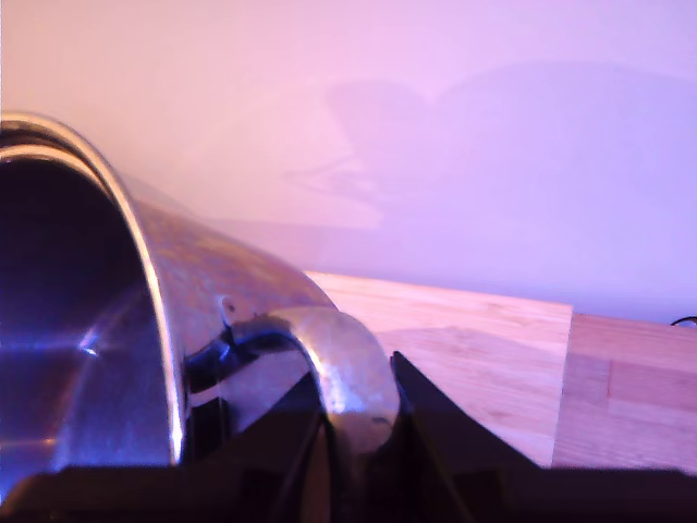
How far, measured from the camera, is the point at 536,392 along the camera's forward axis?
0.269m

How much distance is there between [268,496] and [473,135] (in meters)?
0.340

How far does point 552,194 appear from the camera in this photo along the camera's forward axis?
37.8 cm

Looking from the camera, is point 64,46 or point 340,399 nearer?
point 340,399

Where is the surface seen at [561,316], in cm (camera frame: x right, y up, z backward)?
(12.2, -3.3, -29.3)

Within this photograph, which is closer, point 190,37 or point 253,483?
point 253,483

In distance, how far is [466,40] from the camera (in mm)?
316

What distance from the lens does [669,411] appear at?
0.360 m

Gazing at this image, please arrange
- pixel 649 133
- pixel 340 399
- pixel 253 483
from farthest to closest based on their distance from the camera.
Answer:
pixel 649 133
pixel 340 399
pixel 253 483

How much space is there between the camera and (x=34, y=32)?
0.434 metres

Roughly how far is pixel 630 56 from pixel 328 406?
29.9 centimetres

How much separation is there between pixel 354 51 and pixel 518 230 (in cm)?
19.3

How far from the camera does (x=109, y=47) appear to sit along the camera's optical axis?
0.420 m

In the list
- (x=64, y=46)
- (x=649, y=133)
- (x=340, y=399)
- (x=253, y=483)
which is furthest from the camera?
(x=64, y=46)

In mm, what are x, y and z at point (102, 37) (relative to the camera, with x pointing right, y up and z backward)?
(-210, 187, -415)

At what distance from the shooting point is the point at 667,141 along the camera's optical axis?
32.1 centimetres

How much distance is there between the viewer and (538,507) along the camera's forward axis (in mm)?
52

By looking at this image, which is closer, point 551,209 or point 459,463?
point 459,463

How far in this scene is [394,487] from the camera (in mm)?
89

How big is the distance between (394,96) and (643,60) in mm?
157

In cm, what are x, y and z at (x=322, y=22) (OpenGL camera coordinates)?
(-2.2, 16.3, -33.9)

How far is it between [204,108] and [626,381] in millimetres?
412

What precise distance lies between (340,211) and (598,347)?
248 mm
